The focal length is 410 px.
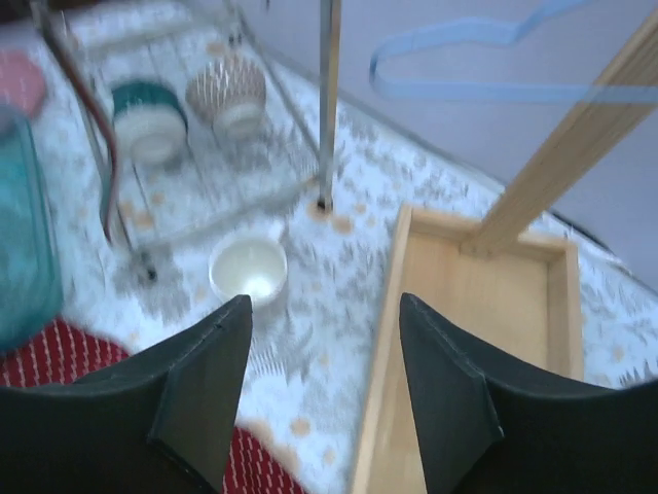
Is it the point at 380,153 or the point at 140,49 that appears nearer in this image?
the point at 380,153

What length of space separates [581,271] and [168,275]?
574 mm

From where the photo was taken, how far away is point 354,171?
622mm

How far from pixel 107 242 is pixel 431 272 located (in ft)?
1.467

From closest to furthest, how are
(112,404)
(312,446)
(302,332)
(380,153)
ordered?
(112,404)
(312,446)
(302,332)
(380,153)

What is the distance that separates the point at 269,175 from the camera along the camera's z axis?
24.07 inches

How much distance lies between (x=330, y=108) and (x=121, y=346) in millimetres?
367

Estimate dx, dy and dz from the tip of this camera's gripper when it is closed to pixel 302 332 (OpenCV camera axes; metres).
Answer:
(-0.032, 0.084, 0.364)

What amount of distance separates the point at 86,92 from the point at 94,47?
439 millimetres

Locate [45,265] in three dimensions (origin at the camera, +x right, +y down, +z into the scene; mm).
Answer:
(-379, 18, 534)

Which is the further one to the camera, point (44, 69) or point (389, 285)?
point (44, 69)

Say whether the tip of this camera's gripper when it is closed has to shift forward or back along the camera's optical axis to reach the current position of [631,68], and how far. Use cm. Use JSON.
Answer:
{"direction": "forward", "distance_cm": 12.0}

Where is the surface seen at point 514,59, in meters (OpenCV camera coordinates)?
(0.229, -0.238, 0.495)

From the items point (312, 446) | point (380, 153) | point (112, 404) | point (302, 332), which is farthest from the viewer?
point (380, 153)

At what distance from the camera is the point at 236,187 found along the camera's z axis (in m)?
0.600

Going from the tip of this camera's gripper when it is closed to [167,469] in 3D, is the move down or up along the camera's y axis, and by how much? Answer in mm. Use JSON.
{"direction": "down", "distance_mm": 21}

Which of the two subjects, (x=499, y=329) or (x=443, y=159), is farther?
(x=443, y=159)

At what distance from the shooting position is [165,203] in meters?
0.583

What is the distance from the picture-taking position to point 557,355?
0.490 metres

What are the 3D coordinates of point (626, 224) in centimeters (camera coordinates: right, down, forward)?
(40.8, -3.7, 54.8)

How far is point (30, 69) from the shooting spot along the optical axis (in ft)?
2.157

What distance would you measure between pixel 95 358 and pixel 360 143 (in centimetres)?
47.2

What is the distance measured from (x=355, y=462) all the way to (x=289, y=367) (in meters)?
0.134

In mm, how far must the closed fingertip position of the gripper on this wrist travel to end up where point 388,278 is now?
362

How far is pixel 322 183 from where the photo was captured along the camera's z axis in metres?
0.536

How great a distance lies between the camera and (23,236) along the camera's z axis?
0.552 metres

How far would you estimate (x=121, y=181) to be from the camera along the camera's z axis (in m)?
0.596
